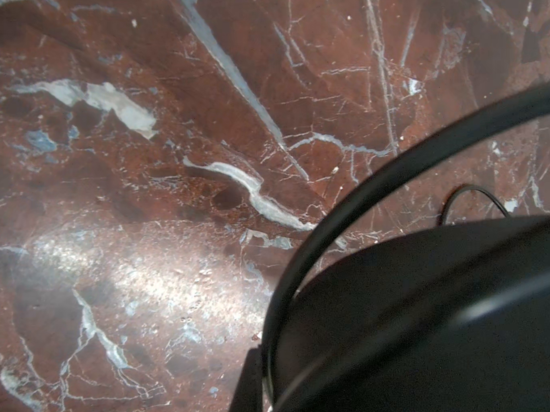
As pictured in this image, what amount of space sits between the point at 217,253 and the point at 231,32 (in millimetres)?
114

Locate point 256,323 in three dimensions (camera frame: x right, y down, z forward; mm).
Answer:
(-13, 76, 186)

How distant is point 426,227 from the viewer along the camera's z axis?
231mm

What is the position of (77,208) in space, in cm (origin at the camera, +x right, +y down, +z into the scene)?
(-9.8, 0.1, 13.3)

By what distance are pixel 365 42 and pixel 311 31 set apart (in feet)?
0.13

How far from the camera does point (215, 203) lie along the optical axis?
0.16 m

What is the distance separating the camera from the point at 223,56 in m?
0.14

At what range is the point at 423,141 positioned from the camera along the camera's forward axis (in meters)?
0.06

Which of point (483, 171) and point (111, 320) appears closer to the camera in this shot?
point (111, 320)

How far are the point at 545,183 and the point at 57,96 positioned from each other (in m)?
0.41

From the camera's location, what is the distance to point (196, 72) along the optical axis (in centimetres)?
13.9

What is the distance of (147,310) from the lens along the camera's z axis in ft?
0.52

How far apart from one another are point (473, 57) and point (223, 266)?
233mm

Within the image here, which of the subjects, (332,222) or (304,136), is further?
(304,136)

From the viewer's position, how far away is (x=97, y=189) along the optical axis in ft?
0.44

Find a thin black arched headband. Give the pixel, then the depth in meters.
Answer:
(473,131), 0.060 meters

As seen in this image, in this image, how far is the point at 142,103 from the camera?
133 millimetres

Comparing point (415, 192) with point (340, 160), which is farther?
point (415, 192)
